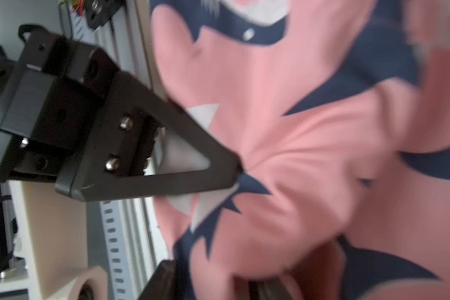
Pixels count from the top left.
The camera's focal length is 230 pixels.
gripper tip distance to the fabric located at (365, 88) - 8.6cm.
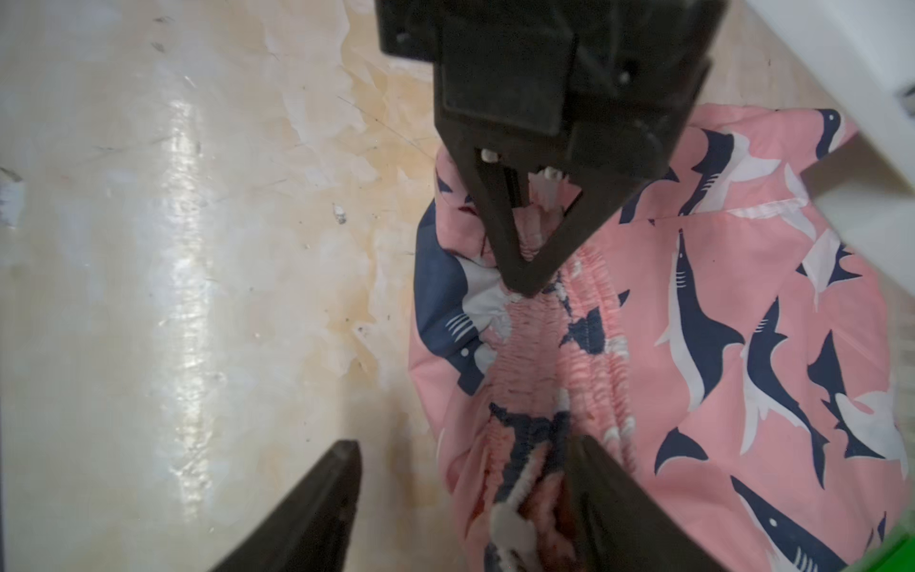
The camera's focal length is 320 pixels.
gripper tip distance to the fabric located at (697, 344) - 17.8cm.
